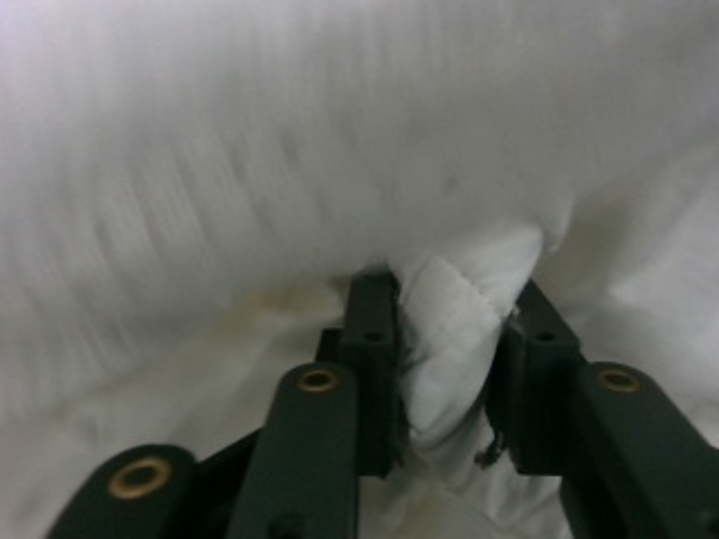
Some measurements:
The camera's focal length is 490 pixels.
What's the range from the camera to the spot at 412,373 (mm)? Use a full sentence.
The spot at 412,373 appears at a camera distance of 82 millimetres.
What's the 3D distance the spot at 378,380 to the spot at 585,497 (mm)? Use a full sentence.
In the real scene, the spot at 378,380 and the spot at 585,497 are separated by 33 millimetres, point to point.
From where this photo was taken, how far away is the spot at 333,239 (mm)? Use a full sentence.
In this image, the depth of the spot at 333,239 is roughly 104 millimetres.
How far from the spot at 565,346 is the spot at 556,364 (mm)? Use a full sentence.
Between the spot at 556,364 and the spot at 565,346, the distance is 3 millimetres.
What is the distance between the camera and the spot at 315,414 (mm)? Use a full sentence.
From where the picture was taken, the spot at 315,414 is about 61 millimetres away.
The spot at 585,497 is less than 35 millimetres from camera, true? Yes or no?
no
